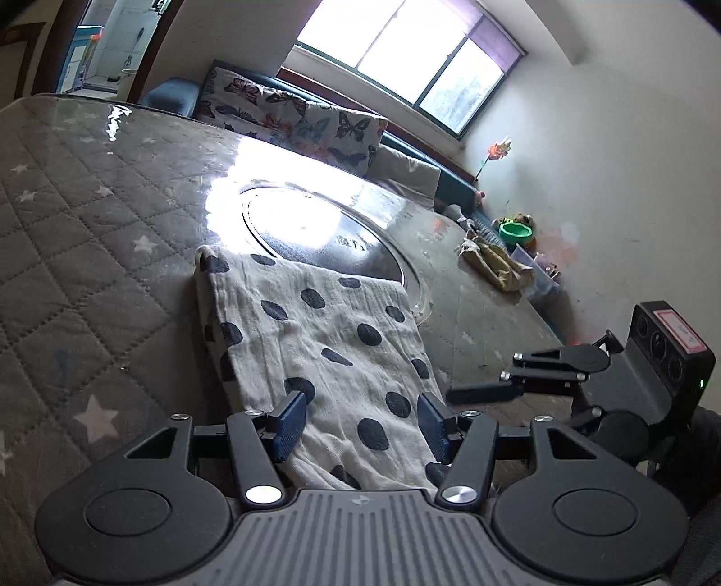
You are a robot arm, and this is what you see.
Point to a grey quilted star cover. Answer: 81,253
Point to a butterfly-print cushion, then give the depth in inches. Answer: 289,117, 64.6 in
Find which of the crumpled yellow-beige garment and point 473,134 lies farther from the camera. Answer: Point 473,134.
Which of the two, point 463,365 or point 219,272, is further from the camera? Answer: Point 463,365.
